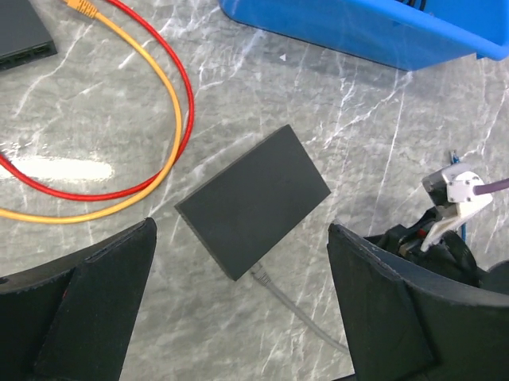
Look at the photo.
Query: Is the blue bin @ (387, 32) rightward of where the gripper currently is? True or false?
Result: True
